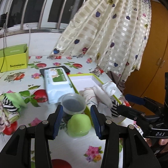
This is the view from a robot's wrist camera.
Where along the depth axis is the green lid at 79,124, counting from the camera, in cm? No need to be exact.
16 cm
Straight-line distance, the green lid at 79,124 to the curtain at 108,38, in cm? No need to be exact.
66 cm
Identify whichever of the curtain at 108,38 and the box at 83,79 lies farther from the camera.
the curtain
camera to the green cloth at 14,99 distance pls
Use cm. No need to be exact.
15 cm
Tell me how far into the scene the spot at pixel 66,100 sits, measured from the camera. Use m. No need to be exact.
0.21 m
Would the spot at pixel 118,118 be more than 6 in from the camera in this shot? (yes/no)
yes
